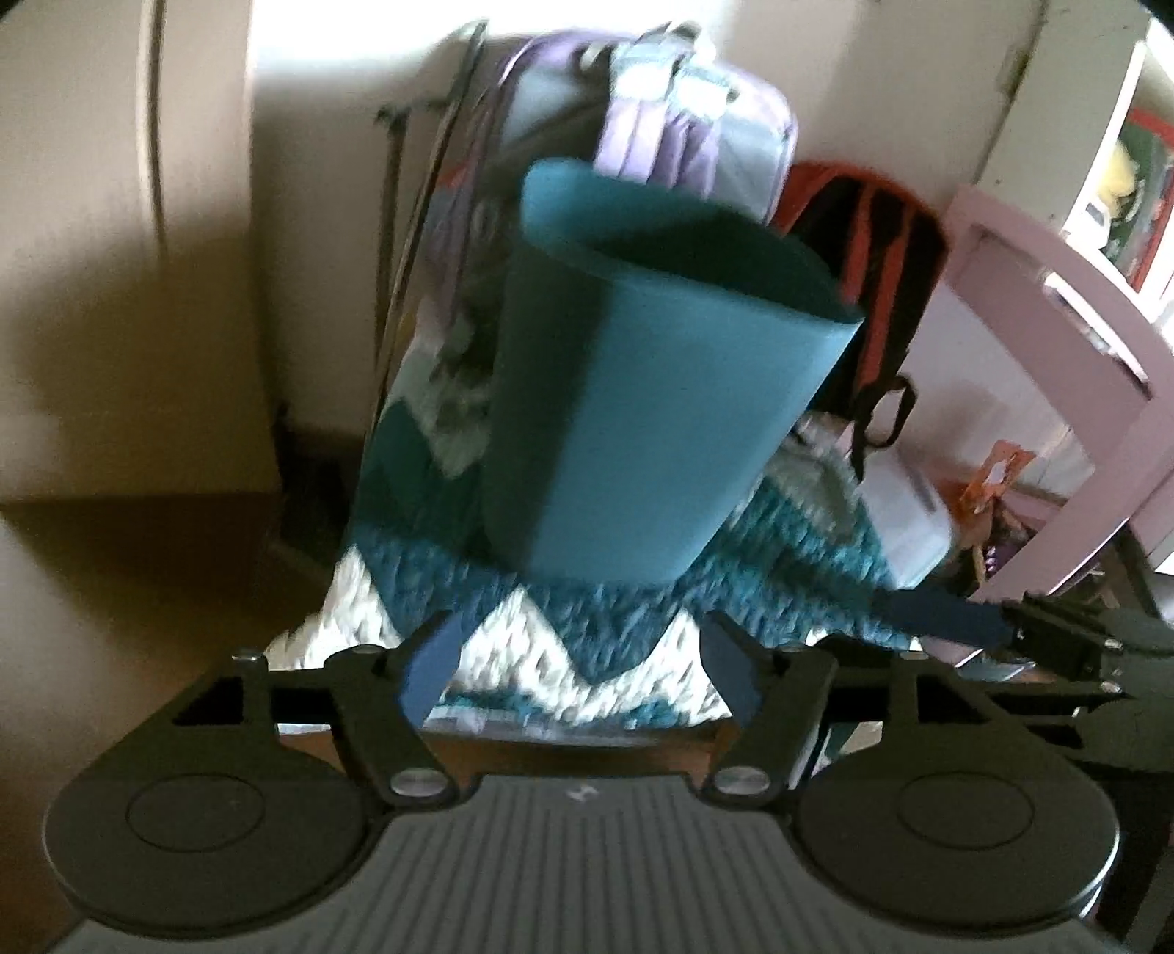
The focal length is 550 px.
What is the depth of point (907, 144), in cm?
53.8
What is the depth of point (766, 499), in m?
0.609
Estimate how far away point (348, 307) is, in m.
0.745
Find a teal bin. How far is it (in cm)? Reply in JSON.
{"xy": [670, 336], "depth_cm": 27.5}
